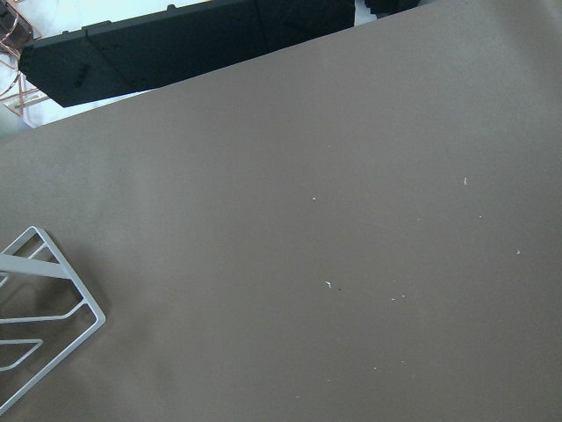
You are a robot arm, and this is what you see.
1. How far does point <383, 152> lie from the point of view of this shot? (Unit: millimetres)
approximately 416 mm
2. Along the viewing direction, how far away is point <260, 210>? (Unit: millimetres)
approximately 419 mm
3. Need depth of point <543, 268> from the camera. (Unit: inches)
approximately 14.6 in
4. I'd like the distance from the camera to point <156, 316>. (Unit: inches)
approximately 16.0 in
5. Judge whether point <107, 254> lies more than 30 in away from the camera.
no
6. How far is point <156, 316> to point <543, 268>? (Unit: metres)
approximately 0.368 m
